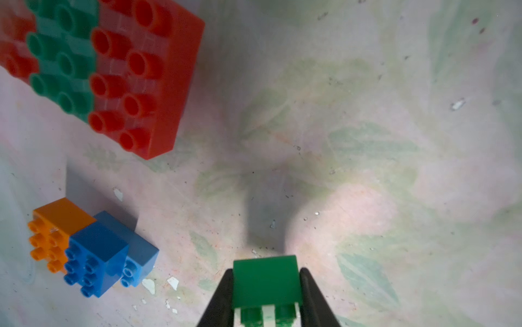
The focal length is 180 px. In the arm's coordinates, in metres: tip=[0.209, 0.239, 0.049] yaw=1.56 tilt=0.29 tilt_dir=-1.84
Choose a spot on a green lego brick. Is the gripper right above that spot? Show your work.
Green lego brick: at (267, 284)
Spot straight below the gripper: (264, 274)
Offset right in the image ≈ 0.004 m
Offset up in the image ≈ 0.005 m, after correcting for the viewing angle (in raw pixels, the point is below the landing spot)
Image right, in the arm's axes = (cos(yaw), sin(yaw)) = (cos(1.56), sin(1.56)) = (0.011, 1.000)
Image up, in the arm's axes = (-sin(yaw), cos(yaw)) = (-1.000, 0.011)
Move = offset right × image right + offset up × image up = 0.004 × (0.011, 1.000) + 0.005 × (-1.000, 0.011) = (-0.005, 0.004) m
Goal = tip + move = (0.209, 0.239) + (-0.005, 0.004) = (0.204, 0.243) m
Distance to move = √((-0.005)² + 0.004²) = 0.006 m
Lined up (within 0.02 m)? 0.006 < 0.02, so yes
